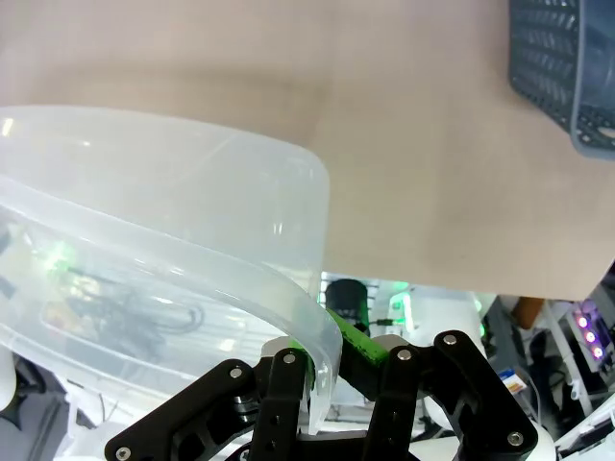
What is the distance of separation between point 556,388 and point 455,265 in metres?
1.958

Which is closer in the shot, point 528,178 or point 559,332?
point 528,178

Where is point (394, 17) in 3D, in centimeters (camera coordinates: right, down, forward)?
(7.4, -18.7, 25.0)

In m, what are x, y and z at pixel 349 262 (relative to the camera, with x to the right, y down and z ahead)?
(0.049, 0.030, 0.410)

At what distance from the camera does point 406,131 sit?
1.018ft

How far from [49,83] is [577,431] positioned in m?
1.958

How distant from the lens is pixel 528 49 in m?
0.215

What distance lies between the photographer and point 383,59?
27.3 centimetres

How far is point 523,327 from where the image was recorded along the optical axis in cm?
166.4

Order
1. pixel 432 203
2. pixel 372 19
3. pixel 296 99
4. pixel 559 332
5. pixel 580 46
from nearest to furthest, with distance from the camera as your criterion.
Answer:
1. pixel 580 46
2. pixel 372 19
3. pixel 296 99
4. pixel 432 203
5. pixel 559 332

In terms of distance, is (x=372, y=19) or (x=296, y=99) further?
(x=296, y=99)

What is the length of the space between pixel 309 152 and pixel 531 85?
0.698ft

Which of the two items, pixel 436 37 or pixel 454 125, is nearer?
pixel 436 37

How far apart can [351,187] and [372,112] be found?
0.266ft

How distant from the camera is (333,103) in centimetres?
30.0

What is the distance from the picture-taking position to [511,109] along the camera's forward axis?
0.285 meters

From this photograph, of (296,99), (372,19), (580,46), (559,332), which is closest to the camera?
(580,46)

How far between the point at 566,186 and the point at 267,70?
352mm

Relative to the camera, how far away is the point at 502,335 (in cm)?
150.2

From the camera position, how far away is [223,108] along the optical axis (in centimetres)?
30.8

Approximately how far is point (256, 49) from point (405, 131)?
0.515ft

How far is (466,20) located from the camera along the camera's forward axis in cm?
24.3

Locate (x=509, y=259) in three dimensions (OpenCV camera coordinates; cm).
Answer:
(25.7, 2.9, 39.3)
